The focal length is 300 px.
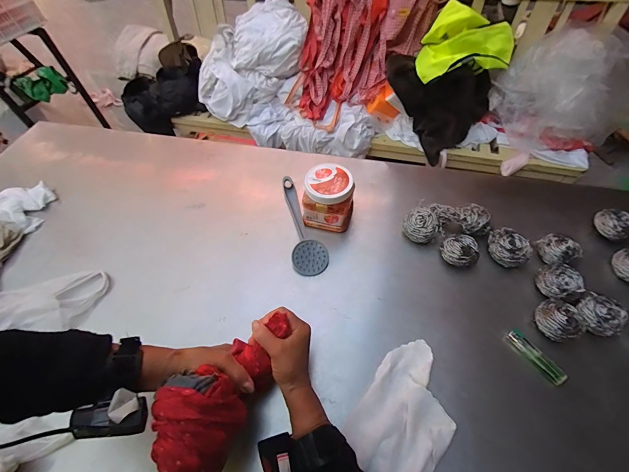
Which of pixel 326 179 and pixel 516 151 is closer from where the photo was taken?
pixel 326 179

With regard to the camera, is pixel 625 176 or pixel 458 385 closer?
pixel 458 385

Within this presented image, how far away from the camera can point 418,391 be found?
0.43 metres

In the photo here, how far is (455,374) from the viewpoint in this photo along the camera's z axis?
456mm

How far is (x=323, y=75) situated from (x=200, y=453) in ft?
4.51

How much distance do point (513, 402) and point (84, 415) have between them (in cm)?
54.7

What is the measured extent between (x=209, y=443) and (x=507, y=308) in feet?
1.60

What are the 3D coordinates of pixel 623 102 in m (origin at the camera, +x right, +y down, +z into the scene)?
(1.226, -0.528, 1.209)

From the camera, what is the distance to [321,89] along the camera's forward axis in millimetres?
1322

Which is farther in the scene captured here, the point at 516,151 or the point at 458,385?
the point at 516,151

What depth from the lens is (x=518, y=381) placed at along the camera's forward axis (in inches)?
17.75

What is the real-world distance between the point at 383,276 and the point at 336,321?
12.0cm

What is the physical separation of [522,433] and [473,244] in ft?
0.93

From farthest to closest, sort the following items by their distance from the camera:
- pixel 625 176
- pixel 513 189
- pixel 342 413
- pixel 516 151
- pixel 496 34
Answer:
pixel 625 176 → pixel 516 151 → pixel 496 34 → pixel 513 189 → pixel 342 413

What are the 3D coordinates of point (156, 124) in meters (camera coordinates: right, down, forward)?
(-0.808, -0.568, 1.553)

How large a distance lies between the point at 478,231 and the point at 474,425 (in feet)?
1.05

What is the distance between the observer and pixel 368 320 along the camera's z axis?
20.17 inches

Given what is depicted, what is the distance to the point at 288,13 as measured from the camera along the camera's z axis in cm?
126.8

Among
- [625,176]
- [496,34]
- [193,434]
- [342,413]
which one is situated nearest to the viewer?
[193,434]

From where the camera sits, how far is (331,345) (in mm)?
494

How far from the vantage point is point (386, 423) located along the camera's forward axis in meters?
0.41

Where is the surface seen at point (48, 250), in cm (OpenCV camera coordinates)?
(-56.4, 3.0, 64.5)

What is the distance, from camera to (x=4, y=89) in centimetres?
179.2
